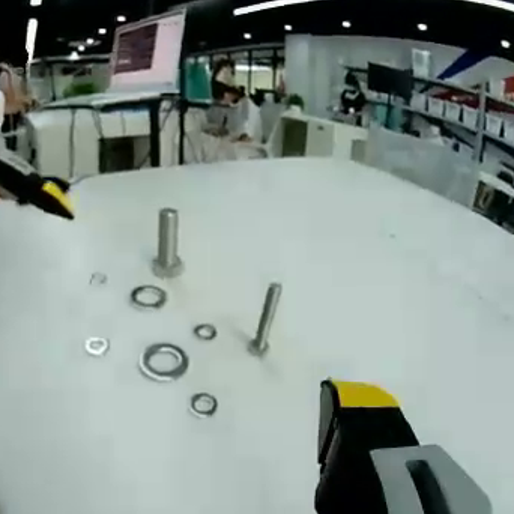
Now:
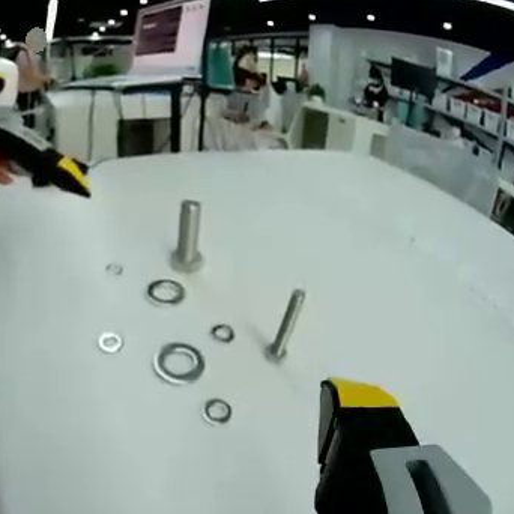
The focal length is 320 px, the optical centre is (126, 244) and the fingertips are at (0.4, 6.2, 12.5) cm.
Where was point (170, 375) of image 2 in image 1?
[155, 372]
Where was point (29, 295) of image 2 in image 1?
[17, 306]
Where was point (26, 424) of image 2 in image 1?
[19, 426]
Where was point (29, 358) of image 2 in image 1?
[19, 364]
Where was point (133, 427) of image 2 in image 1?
[122, 423]
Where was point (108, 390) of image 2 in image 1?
[97, 389]
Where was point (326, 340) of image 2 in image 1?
[311, 333]
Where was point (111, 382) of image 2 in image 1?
[100, 383]
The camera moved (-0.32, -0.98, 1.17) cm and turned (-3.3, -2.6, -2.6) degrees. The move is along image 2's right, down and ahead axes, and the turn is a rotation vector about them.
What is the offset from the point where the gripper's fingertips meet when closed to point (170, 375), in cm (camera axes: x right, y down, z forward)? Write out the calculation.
Match in image 1: (155, 372)
Lens distortion: small
With the camera's turn undone = (155, 372) rotated by (3.3, 2.6, 2.6) degrees = (164, 353)
Disparity in y = 353 − 375 = -22 px
Pixels from centre = 353 − 244 = 109 px
Depth = (focal length × move down − pixels from centre × move ahead) ÷ disparity = (320 × (-0.98) − 109 × 1.17) ÷ (-22) = (-313.6 − 127.53) ÷ (-22) = -441.13 ÷ (-22) = 20.1 cm
Right of the camera ≈ 3.0 cm
Down from the camera ≈ 8.8 cm
Offset = (right, down, depth) − fingertips = (3.0, 8.8, 20.1) − (0.4, 6.2, 12.5) = (2.6, 2.6, 7.6) cm
Between the fingers? no
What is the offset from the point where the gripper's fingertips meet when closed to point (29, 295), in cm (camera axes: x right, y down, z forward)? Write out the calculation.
Match in image 1: (17, 306)
Lens distortion: too large to triangulate
Estimated depth ≈ 28.1 cm
Right of the camera ≈ -8.9 cm
Down from the camera ≈ 4.7 cm
Offset = (right, down, depth) − fingertips = (-8.9, 4.7, 28.1) − (0.4, 6.2, 12.5) = (-9.3, -1.5, 15.6) cm
Between the fingers? no
